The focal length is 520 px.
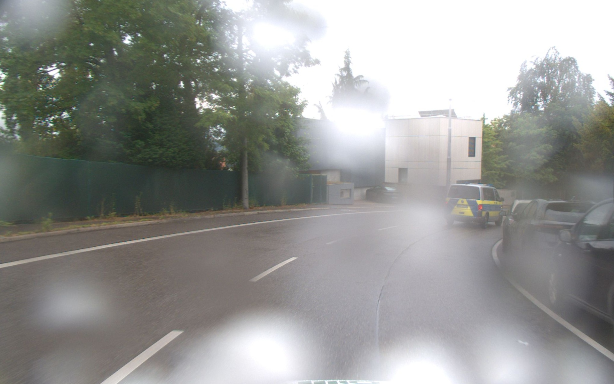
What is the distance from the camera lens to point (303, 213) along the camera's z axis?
81.6ft

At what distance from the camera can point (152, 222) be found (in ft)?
54.8

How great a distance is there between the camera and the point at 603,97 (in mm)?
25982

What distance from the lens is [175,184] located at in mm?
20761

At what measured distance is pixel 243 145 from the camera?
24.9 meters

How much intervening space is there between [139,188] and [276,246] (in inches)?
320

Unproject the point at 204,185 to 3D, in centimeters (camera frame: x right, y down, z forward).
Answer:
(-469, -15, 2258)

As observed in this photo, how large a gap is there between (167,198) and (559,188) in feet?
181

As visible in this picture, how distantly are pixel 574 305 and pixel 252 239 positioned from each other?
8.65 m

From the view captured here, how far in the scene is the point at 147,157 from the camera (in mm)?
18765

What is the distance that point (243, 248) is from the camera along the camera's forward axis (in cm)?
1197

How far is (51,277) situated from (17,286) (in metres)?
0.73

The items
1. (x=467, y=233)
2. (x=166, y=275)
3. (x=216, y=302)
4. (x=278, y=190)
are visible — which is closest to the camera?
(x=216, y=302)

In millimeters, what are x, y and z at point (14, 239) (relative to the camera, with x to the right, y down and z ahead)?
(-6600, 1076, 11442)

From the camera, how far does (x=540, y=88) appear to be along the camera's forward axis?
57542 mm

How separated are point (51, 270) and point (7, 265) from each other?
2.72 ft

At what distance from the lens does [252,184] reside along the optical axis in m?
26.2

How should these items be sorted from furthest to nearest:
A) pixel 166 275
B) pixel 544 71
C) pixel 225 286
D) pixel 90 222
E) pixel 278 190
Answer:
pixel 544 71 → pixel 278 190 → pixel 90 222 → pixel 166 275 → pixel 225 286

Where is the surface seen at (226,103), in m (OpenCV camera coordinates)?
(-3.35, -3.20, 20.30)

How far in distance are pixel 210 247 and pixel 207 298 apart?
5.26 meters

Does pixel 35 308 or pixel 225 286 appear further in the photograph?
pixel 225 286

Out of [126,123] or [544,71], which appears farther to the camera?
[544,71]

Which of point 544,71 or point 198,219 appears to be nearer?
point 198,219
